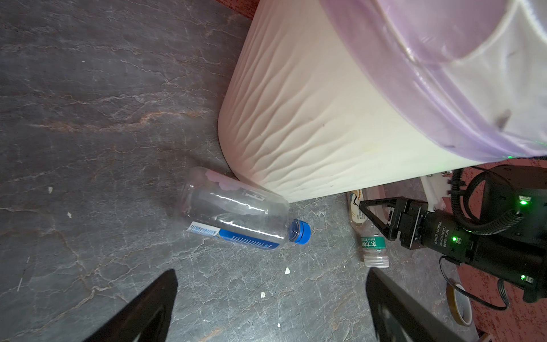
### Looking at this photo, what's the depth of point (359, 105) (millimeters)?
116 millimeters

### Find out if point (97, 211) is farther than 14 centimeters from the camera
yep

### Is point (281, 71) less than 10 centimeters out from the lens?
nope

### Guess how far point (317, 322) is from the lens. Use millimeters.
290 millimeters

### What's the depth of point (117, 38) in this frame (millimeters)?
264 millimeters

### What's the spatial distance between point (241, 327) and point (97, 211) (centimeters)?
20.6 centimeters

